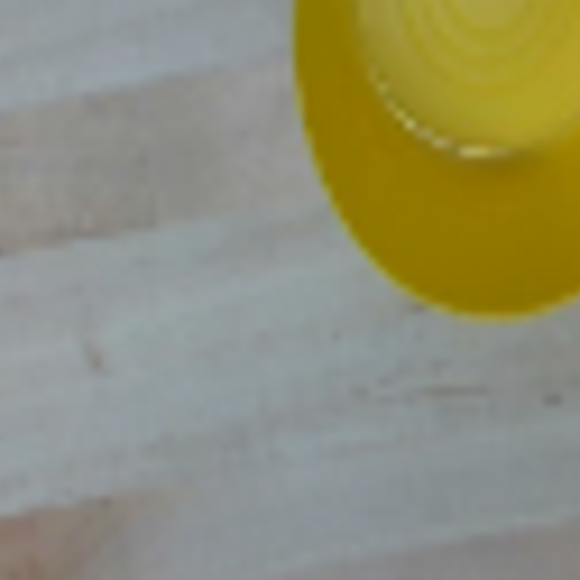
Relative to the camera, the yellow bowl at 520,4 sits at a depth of 33.6 centimetres.
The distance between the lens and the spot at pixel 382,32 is 33.9 centimetres.
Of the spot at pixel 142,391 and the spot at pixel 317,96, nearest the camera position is the spot at pixel 317,96.
